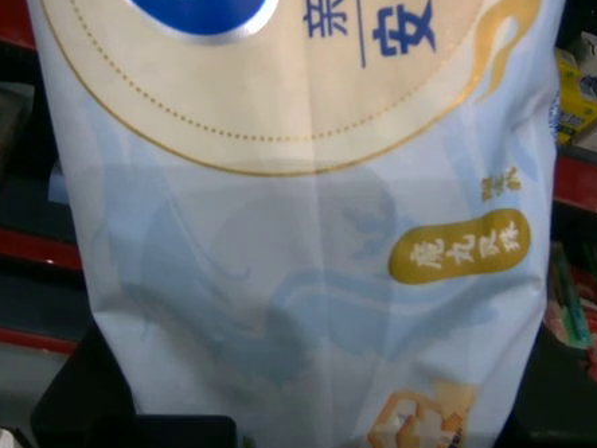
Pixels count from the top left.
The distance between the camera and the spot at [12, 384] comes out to 93 centimeters.
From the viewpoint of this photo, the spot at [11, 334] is 90 centimeters away.
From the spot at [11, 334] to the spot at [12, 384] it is 12 centimeters.
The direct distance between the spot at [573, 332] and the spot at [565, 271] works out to 13 centimeters.
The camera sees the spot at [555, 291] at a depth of 86 centimeters.
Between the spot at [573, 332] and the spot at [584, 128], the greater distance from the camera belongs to the spot at [573, 332].
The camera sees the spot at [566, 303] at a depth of 86 centimeters.
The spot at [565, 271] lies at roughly 90 centimeters from the camera.
